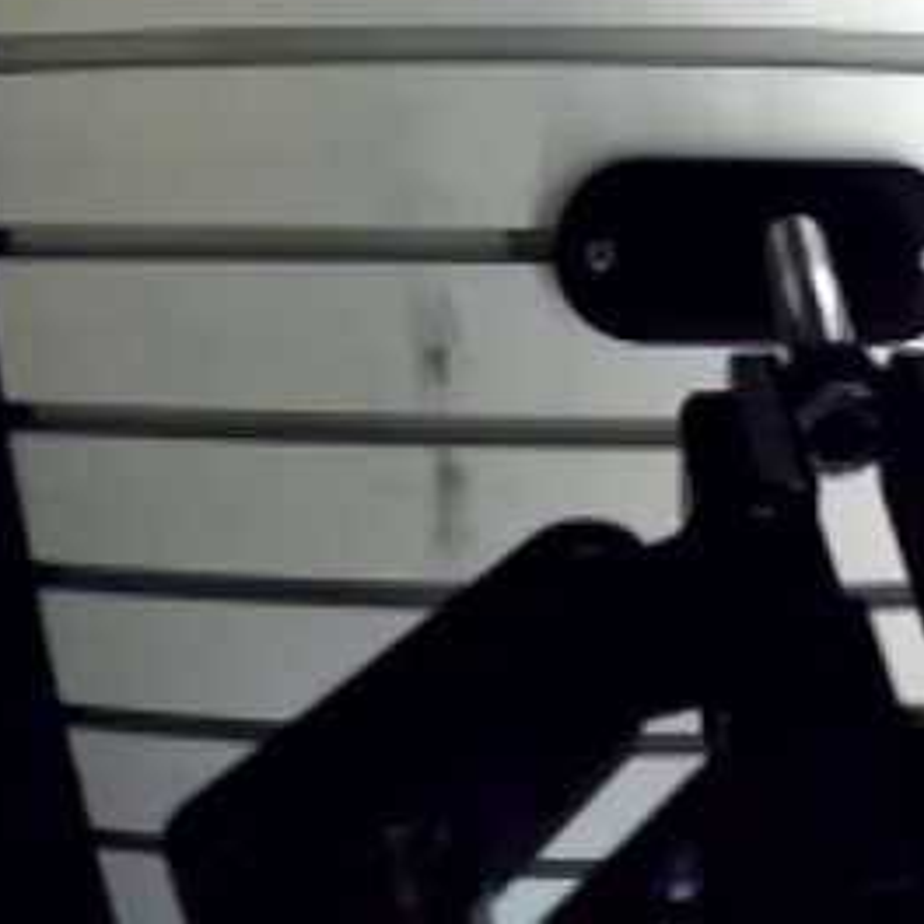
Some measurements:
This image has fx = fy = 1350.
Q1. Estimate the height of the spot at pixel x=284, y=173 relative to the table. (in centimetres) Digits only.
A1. 0.0

